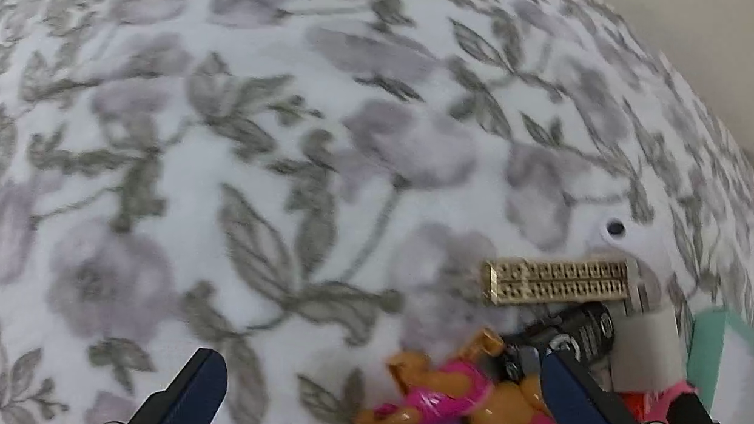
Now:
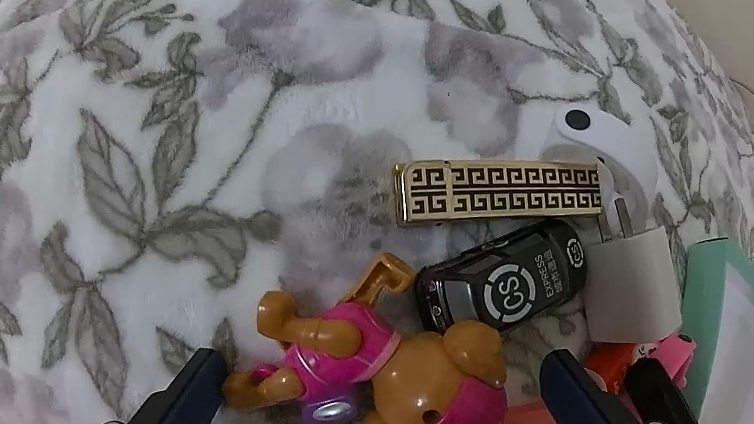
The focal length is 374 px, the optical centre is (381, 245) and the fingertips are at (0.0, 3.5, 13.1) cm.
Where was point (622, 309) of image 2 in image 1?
[638, 367]
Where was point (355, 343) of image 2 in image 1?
[468, 388]
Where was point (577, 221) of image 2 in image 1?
[609, 302]
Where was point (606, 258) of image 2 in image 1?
[628, 329]
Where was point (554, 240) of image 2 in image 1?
[593, 317]
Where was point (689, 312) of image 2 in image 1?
[693, 368]
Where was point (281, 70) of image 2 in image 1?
[399, 174]
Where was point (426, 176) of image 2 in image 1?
[509, 270]
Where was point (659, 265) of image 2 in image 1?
[666, 334]
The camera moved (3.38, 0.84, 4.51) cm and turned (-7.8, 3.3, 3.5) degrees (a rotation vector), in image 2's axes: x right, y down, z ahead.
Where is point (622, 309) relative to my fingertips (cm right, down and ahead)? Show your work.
Match in image 1: (638, 367)
Lens distortion: too large to triangulate
Estimated depth ≈ 12.3 cm
Right of the camera ≈ 9.5 cm
Down from the camera ≈ 2.5 cm
Offset = (right, down, depth) − fingertips = (9.5, 2.5, 12.3) − (0.0, 3.5, 13.1) = (9.5, -1.0, -0.8) cm
If I closed now, would that point be between the fingertips? no
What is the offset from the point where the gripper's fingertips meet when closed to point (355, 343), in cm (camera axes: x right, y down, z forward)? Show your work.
Match in image 1: (468, 388)
Lens distortion: too large to triangulate
Estimated depth ≈ 9.2 cm
Right of the camera = (x − centre x) × depth ÷ focal length = (355 − 381) × 9.2 ÷ 374 = -0.6 cm
Down from the camera = (y − centre y) × depth ÷ focal length = (343 − 245) × 9.2 ÷ 374 = 2.4 cm
Offset = (right, down, depth) − fingertips = (-0.6, 2.4, 9.2) − (0.0, 3.5, 13.1) = (-0.6, -1.1, -3.9) cm
If I closed now, would that point be between the fingertips? no
